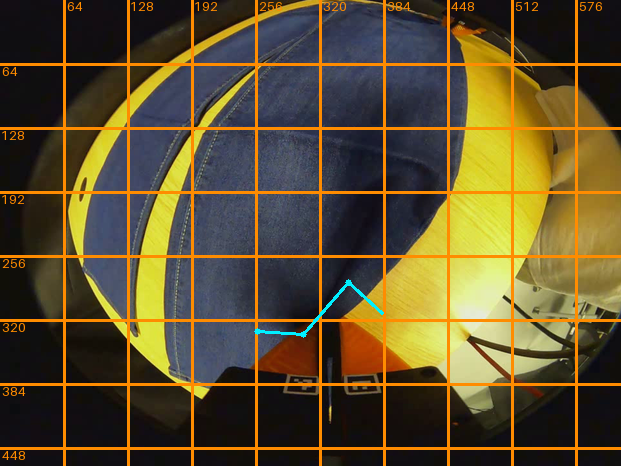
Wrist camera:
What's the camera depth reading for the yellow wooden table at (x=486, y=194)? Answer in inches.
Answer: 4.1
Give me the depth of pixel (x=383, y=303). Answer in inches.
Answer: 4.7
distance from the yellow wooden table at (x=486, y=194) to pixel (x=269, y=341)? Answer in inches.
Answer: 7.8
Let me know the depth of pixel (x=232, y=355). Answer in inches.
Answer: 5.4
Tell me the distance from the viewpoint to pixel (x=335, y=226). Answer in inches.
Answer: 4.8
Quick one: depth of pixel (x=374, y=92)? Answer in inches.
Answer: 4.4
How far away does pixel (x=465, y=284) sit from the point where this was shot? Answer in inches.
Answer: 4.3
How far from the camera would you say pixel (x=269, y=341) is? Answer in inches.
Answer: 5.1
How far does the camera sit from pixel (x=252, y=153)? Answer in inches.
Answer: 5.0
